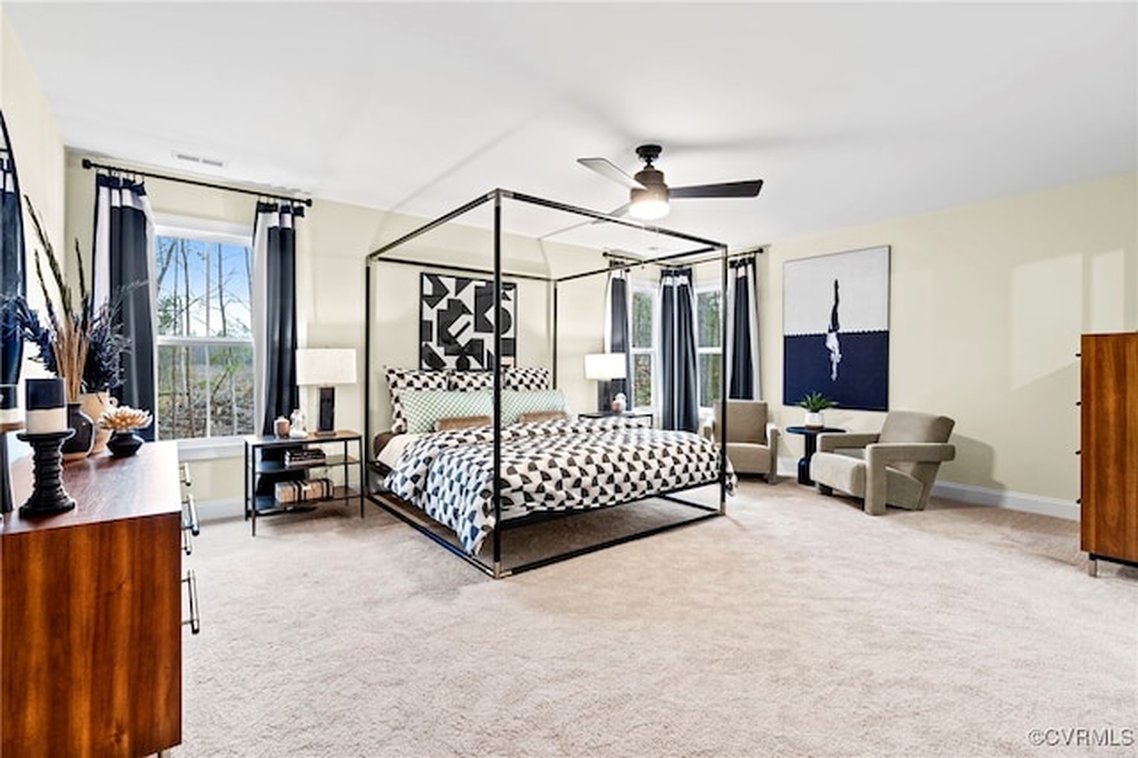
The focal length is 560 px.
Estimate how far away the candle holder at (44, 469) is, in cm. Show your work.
Opposite edges: (43, 432), (48, 517)
Real size ≈ 22.2 cm
Apparent size = √((48 - 43)² + (517 - 432)²) = 85 px
Depth = focal length × real size / apparent size = 560 × 22.2 / 85 = 146.3 cm
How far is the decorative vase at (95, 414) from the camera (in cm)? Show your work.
Opposite edges: (95, 392), (99, 454)
Real size ≈ 28.0 cm
Apparent size = √((99 - 95)² + (454 - 392)²) = 62 px
Depth = focal length × real size / apparent size = 560 × 28.0 / 62 = 252.9 cm
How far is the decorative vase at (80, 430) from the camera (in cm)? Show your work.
Opposite edges: (80, 403), (73, 459)
Real size ≈ 23.3 cm
Apparent size = √((80 - 73)² + (459 - 403)²) = 56 px
Depth = focal length × real size / apparent size = 560 × 23.3 / 56 = 233.0 cm
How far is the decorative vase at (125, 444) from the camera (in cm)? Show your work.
Opposite edges: (107, 443), (142, 443)
Real size ≈ 15.9 cm
Apparent size = 142 - 107 = 35 px
Depth = focal length × real size / apparent size = 560 × 15.9 / 35 = 254.4 cm
